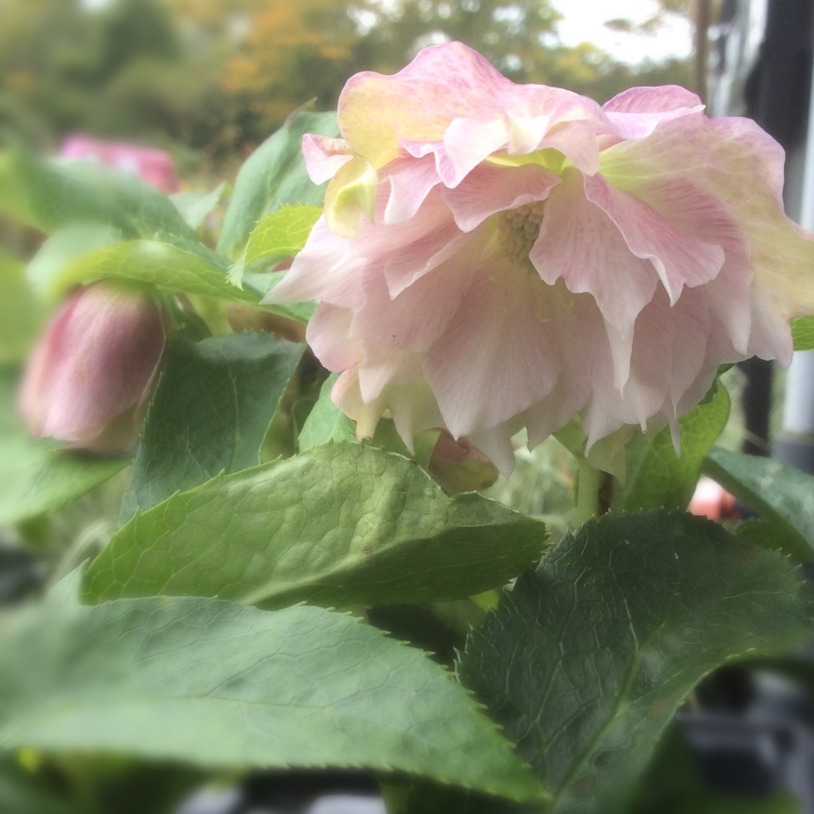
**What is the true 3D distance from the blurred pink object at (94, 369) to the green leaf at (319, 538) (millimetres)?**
~53 mm

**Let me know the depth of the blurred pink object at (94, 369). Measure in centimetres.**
~20.0 cm

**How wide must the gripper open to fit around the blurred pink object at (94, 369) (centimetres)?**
~2.8 cm

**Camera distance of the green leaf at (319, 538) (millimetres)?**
~175 mm

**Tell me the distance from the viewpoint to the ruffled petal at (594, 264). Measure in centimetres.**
~17.0 cm

